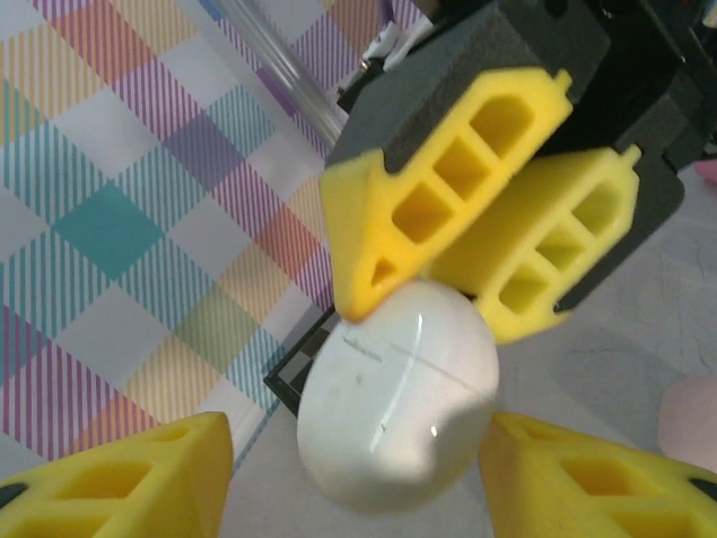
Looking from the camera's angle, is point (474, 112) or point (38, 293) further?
point (38, 293)

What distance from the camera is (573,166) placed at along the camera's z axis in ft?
0.320

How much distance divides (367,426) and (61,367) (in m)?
0.499

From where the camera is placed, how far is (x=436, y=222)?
0.311 ft

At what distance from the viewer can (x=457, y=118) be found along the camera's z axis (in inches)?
3.26

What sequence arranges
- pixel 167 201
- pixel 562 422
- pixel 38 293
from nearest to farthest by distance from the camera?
pixel 562 422 < pixel 38 293 < pixel 167 201

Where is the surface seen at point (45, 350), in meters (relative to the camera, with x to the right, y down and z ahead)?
(-0.326, 0.085, 0.453)

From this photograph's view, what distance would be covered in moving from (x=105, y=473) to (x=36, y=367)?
479 mm

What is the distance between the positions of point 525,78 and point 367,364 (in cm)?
6.1

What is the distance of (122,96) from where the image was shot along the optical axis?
0.557m

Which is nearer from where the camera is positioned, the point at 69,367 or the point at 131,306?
the point at 69,367

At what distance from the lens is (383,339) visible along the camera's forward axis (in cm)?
8.7

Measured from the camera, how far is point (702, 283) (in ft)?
1.075

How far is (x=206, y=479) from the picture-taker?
8.0cm

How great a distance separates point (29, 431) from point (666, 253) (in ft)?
2.003

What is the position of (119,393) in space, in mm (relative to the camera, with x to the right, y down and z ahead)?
(-269, 140, 489)

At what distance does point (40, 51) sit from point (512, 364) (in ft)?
2.017

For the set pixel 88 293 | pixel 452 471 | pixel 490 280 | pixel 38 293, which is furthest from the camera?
pixel 88 293

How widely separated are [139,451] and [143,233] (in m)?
0.528

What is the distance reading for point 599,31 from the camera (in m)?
0.085

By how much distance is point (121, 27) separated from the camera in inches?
22.57

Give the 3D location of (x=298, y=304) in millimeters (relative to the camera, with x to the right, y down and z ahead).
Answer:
(-91, 54, 675)

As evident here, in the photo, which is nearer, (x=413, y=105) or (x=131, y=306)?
(x=413, y=105)
